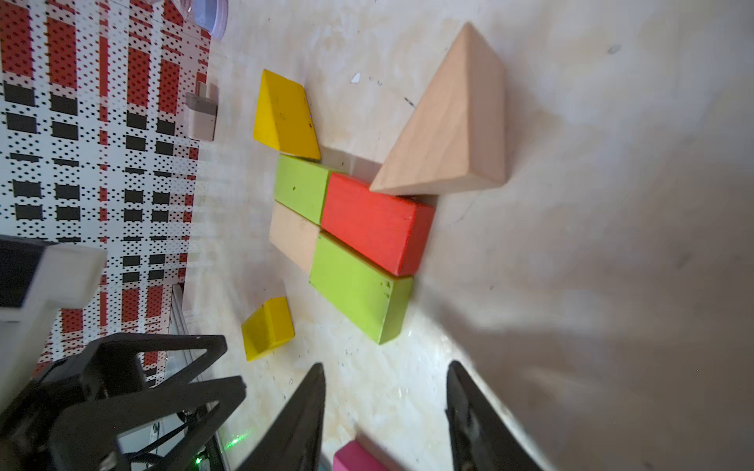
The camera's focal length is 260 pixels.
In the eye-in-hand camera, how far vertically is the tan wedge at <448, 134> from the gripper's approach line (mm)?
Up: 77 mm
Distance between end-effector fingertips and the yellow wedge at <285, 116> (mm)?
~148 mm
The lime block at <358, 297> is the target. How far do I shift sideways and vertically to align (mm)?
Left: 11 mm; up: 5 mm
